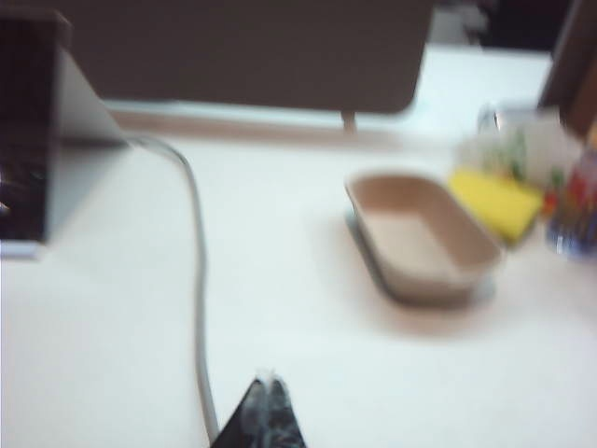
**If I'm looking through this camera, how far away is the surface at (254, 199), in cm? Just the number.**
51.3

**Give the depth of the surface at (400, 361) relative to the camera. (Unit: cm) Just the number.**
32.1

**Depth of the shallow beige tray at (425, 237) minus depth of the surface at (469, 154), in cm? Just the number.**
-11.0

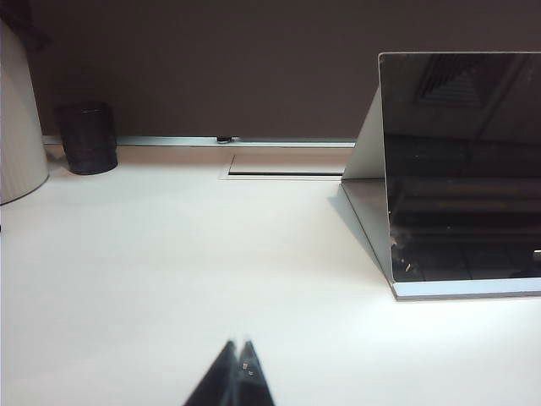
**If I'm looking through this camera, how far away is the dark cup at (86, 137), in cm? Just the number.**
57.4

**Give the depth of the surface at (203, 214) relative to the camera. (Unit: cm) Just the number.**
48.7

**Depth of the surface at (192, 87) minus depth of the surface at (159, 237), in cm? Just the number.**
22.0

